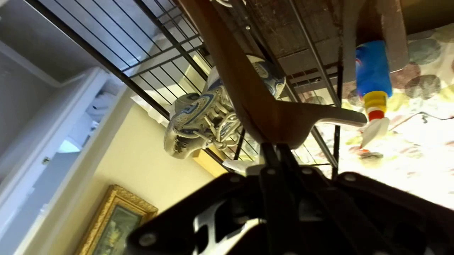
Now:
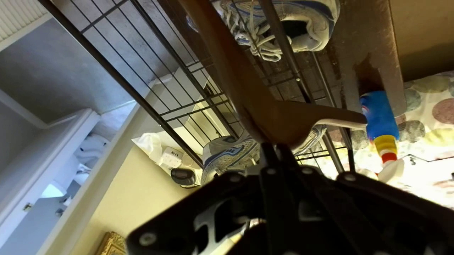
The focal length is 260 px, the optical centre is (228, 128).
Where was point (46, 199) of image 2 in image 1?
[63, 153]
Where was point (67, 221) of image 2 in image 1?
[74, 175]
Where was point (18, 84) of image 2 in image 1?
[26, 42]
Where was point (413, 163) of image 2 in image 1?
[425, 122]
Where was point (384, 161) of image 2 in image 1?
[370, 119]
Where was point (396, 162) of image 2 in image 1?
[380, 120]
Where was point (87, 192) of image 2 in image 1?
[91, 148]
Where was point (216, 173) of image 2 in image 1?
[174, 132]
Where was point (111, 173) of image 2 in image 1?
[113, 131]
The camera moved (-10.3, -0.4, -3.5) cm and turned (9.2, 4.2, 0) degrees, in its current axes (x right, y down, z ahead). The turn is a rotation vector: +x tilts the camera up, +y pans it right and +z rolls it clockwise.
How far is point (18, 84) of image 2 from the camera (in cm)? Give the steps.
Match in image 1: (26, 42)
Lens distortion: small
Without the rotation = (26, 42) rotated by (-9.2, -4.2, 0) degrees = (3, 83)
Disparity in x = 3 - 18 = -15 px
Pixels from centre = 3 - 228 = -225 px
Depth = (focal length * move right - pixels from centre * move ahead) / disparity = (260 * (-10.3) - (-225) * (-3.5)) / (-15) = (-2678 - 787.5) / (-15) = -3465.5 / (-15) = 231.0 cm
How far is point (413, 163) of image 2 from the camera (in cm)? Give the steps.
Match in image 1: (425, 122)
Lens distortion: small
Without the rotation = (425, 122) rotated by (-9.2, -4.2, 0) degrees = (398, 163)
Disparity in x = 398 - 413 = -15 px
Pixels from centre = 398 - 228 = 170 px
Depth = (focal length * move right - pixels from centre * move ahead) / disparity = (260 * (-10.3) - 170 * (-3.5)) / (-15) = (-2678 - (-595)) / (-15) = -2083 / (-15) = 138.9 cm
